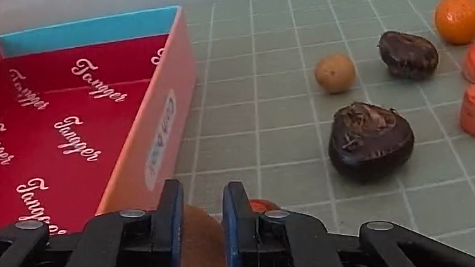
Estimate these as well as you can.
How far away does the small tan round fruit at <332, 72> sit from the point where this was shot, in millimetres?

Estimated at 301 mm.

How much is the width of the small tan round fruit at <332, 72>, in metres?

Somewhere near 0.027 m.

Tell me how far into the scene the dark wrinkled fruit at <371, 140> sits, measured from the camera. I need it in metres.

Its depth is about 0.229 m.

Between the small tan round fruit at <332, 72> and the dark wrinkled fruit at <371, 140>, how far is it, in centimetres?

Around 8.0 cm, point to point.

